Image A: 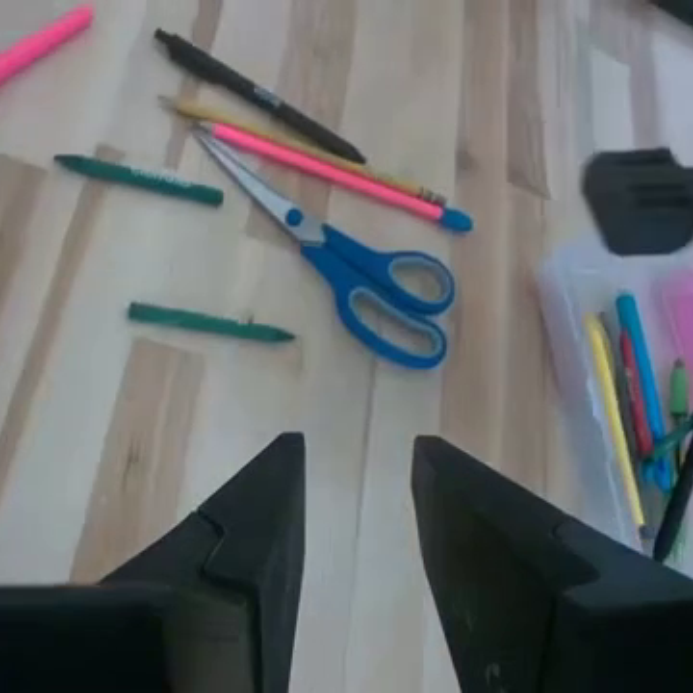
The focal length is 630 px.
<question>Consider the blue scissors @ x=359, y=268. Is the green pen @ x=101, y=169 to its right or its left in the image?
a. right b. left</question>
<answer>b</answer>
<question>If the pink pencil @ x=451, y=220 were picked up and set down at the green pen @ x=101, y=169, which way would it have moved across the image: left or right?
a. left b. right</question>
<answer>a</answer>
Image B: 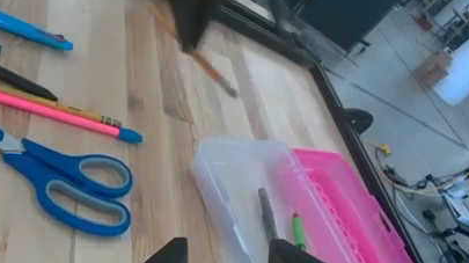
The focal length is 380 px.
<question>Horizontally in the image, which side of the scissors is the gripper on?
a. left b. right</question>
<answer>b</answer>
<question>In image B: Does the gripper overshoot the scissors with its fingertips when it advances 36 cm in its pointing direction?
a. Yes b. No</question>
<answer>a</answer>
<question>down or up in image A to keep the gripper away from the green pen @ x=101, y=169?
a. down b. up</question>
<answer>a</answer>
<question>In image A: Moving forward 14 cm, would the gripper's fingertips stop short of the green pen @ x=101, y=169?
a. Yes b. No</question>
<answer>a</answer>
